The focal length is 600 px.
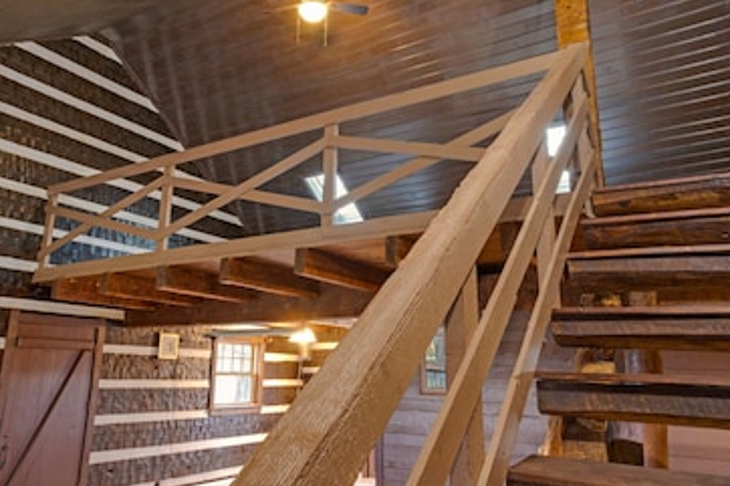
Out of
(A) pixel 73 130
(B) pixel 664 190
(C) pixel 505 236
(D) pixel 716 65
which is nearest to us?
(B) pixel 664 190

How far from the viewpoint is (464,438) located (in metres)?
1.09

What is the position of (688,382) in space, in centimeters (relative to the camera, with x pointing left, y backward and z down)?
(-79, -152, 34)

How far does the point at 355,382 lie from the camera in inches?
27.4

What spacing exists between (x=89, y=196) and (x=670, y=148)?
5697mm

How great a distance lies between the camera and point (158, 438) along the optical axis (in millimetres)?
6927

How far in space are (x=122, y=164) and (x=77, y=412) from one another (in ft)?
8.60

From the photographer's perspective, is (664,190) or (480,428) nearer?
(480,428)

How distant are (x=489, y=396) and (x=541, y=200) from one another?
3739mm

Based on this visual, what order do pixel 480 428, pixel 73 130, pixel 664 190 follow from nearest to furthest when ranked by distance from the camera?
1. pixel 480 428
2. pixel 664 190
3. pixel 73 130

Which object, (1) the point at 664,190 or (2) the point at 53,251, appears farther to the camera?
(2) the point at 53,251

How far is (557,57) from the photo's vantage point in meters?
2.56

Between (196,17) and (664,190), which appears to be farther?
(196,17)

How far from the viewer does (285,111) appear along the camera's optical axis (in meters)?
6.83

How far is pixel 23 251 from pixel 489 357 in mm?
5463

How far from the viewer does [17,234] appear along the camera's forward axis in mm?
5431

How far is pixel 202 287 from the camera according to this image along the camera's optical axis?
16.7ft

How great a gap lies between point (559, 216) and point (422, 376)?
10.5 ft

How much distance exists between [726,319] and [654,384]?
0.44 metres

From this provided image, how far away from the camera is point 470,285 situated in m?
1.24

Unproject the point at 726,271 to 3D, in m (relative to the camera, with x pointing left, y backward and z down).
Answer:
(-1.22, -2.10, 0.09)

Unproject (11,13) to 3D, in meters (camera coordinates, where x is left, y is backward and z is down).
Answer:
(2.82, -4.62, -1.83)

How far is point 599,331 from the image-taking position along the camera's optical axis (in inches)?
76.4
